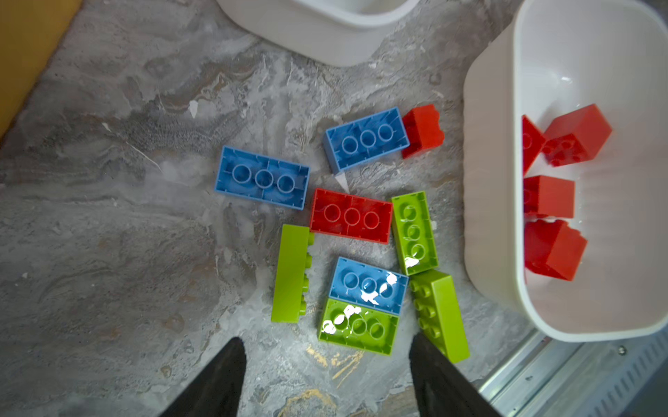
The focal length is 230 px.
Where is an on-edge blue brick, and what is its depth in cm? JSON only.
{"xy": [256, 177], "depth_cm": 17.2}
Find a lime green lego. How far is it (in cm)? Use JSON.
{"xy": [297, 238], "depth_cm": 16.7}
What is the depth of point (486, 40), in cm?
23.6
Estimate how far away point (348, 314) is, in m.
0.195
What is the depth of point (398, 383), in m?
0.209
